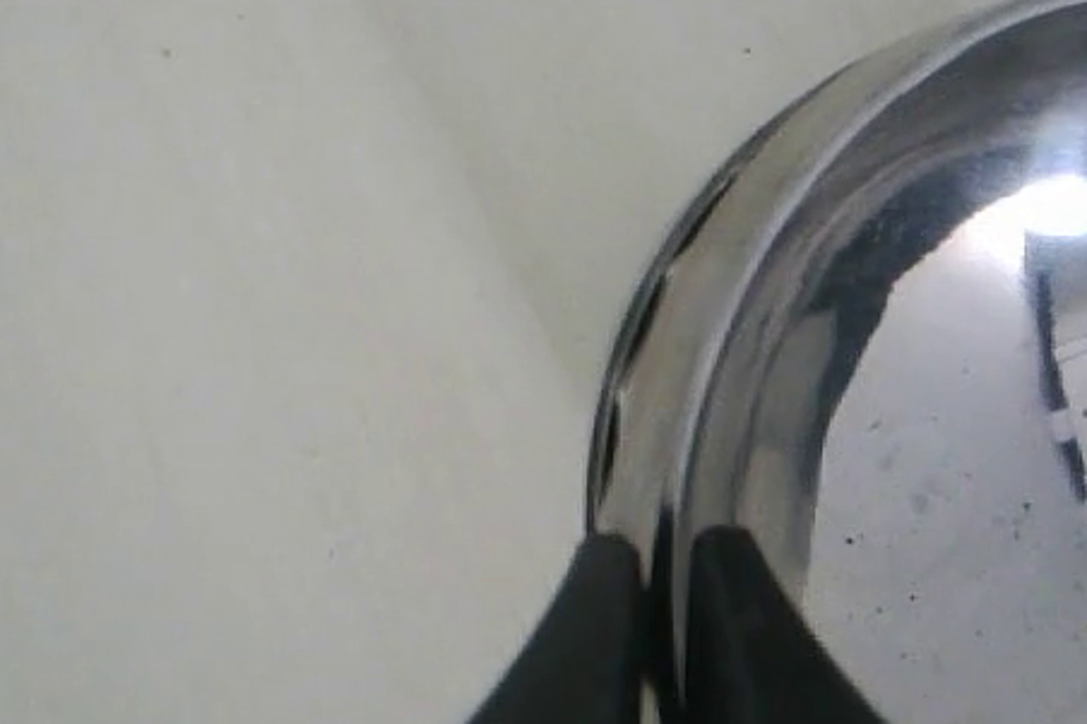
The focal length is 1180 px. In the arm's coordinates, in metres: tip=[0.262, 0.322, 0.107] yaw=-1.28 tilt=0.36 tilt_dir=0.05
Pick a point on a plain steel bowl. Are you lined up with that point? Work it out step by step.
Plain steel bowl: at (1044, 337)
Spot straight below the gripper: (609, 467)
Gap right in the picture ≈ 0.065 m
Gap up in the picture ≈ 0.028 m
Picture right, in the arm's axes = (cos(yaw), sin(yaw)) = (cos(-1.28), sin(-1.28)) = (0.287, -0.958)
Picture up, in the arm's axes = (-sin(yaw), cos(yaw)) = (0.958, 0.287)
Move = gap right * picture right + gap up * picture up = 0.065 * (0.287, -0.958) + 0.028 * (0.958, 0.287) = (0.045, -0.054) m
New position = tip + move = (0.262, 0.322) + (0.045, -0.054) = (0.307, 0.268) m
Distance to move = sqrt(0.045^2 + (-0.054)^2) = 0.070 m
Lined up (within 0.02 m)? 0.070 >= 0.02, so no
